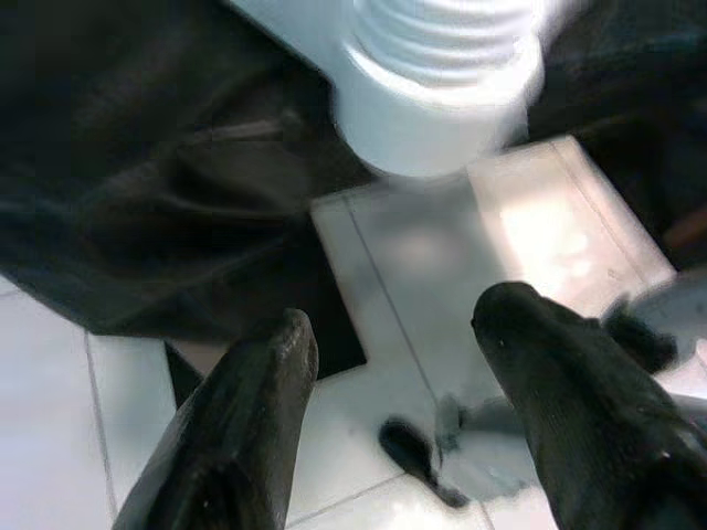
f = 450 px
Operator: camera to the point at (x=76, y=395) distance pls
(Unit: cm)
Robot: 74.4 cm.
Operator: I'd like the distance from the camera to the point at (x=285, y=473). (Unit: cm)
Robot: 8.0 cm.
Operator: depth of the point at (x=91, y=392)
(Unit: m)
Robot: 0.747 m.
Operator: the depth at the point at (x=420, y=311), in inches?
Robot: 33.8 in.
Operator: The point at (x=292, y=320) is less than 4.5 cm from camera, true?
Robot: No.
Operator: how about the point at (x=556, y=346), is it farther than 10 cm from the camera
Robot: No.
